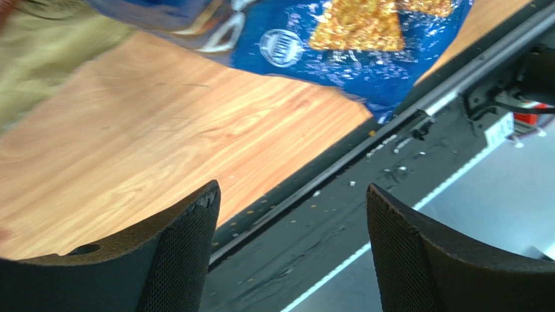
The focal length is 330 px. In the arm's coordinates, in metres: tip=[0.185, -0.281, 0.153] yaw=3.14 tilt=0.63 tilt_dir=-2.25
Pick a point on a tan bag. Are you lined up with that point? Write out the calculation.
Tan bag: at (26, 91)
Going straight down, the gripper lands at: (220, 107)
Offset right in the image: about -0.117 m
Offset up in the image: about 0.032 m
Image right, in the arm's axes = (cos(yaw), sin(yaw)) = (cos(3.14), sin(3.14)) = (-1.000, 0.002)
Image up, in the arm's axes = (-sin(yaw), cos(yaw)) = (-0.002, -1.000)
Move = offset right * image right + offset up * image up = -0.117 * (-1.000, 0.002) + 0.032 * (-0.002, -1.000) = (0.117, -0.032) m
New position = tip + move = (0.185, -0.281) + (0.117, -0.032) = (0.302, -0.313) m
Distance to move = sqrt(0.117^2 + (-0.032)^2) = 0.121 m
Lined up (within 0.02 m)? 0.121 >= 0.02, so no
